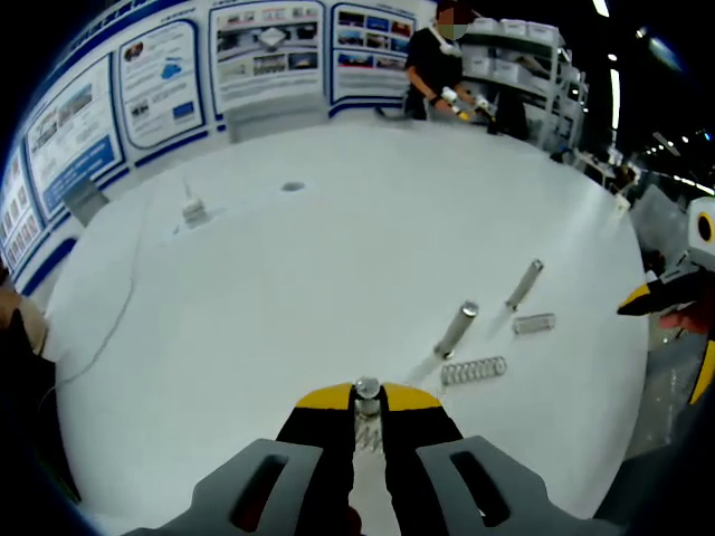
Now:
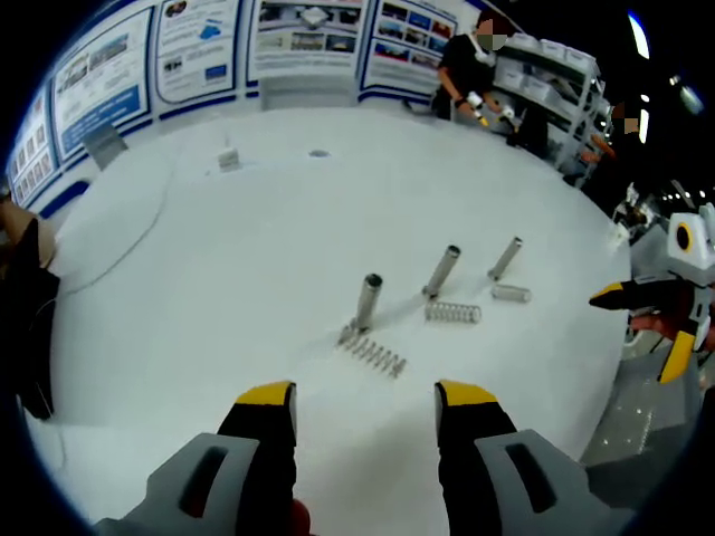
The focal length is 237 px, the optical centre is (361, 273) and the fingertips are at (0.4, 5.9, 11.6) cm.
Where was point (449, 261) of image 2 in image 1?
[464, 321]
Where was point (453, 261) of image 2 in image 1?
[468, 321]
